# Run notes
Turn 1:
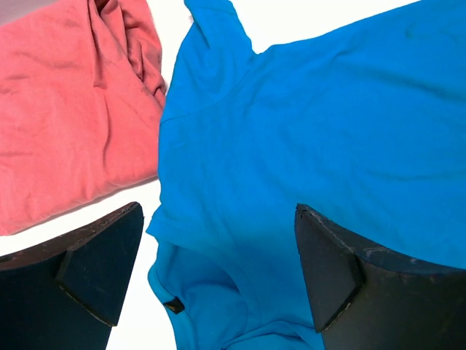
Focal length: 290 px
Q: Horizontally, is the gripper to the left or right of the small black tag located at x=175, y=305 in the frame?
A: right
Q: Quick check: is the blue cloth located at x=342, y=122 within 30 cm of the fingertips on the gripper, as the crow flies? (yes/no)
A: Yes.
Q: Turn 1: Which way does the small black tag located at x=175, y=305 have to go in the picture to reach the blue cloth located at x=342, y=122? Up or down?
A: up
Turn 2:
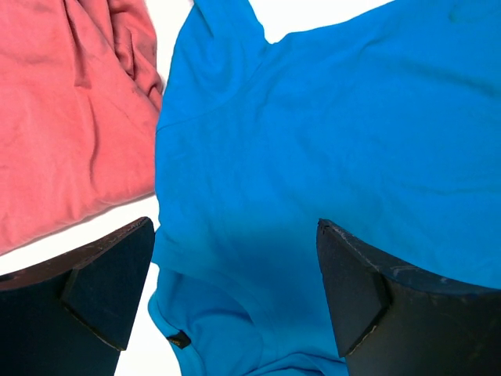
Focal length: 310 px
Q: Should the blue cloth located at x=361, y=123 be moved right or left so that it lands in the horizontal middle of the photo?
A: left
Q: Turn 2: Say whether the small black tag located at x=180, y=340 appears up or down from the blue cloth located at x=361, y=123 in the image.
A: down
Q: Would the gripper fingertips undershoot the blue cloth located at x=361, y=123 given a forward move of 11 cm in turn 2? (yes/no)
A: Yes.
